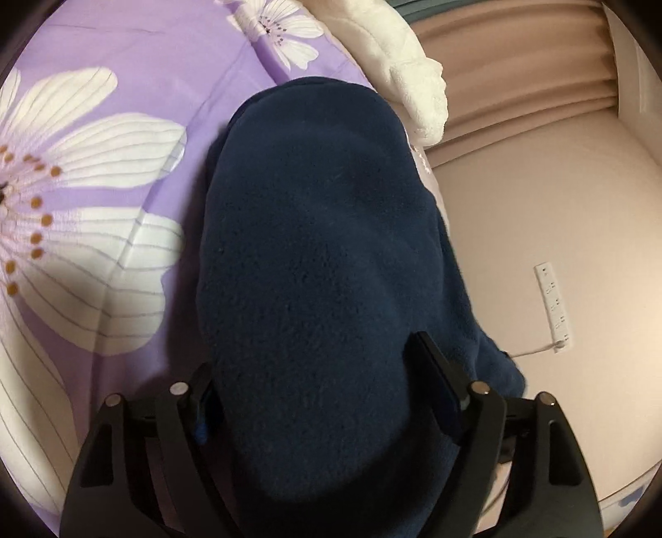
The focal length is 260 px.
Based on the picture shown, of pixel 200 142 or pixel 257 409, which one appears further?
pixel 200 142

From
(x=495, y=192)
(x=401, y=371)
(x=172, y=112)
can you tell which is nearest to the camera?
(x=401, y=371)

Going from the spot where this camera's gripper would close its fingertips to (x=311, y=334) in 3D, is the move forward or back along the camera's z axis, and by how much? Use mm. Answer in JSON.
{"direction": "back", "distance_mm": 56}

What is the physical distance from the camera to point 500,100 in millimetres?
896

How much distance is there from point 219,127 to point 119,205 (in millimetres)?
94

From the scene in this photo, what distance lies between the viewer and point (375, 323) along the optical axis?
8.5cm

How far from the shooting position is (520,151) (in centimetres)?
108.6

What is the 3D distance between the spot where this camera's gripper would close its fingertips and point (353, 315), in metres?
0.06

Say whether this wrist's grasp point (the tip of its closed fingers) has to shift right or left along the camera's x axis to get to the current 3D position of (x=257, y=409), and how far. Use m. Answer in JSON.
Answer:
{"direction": "left", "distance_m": 0.021}

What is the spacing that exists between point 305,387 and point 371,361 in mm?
24

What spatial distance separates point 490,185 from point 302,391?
151.4 centimetres

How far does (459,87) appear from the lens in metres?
0.90

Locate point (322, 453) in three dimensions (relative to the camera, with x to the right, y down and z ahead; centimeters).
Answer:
(-0.2, 5.3, 6.0)

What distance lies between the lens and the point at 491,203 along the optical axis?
112.1cm

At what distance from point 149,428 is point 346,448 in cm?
6.4

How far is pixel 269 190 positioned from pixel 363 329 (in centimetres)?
6.0

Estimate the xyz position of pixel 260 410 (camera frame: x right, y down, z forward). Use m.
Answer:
(-0.020, 0.040, 0.063)

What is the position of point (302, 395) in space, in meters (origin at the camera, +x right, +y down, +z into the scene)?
(-0.008, 0.036, 0.066)

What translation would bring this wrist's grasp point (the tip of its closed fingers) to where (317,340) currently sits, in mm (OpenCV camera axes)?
(-4, -14, -56)

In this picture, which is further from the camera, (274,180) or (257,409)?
(274,180)

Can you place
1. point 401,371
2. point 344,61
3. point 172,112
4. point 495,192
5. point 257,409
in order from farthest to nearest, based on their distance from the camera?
point 495,192 → point 344,61 → point 172,112 → point 401,371 → point 257,409

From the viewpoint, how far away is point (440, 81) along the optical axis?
44.9 centimetres

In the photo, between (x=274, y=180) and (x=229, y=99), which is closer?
(x=274, y=180)

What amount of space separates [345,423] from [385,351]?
1.13 inches

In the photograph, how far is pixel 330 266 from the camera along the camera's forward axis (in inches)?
3.28

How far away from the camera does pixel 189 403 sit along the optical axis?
0.06m

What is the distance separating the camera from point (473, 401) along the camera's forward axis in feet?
0.22
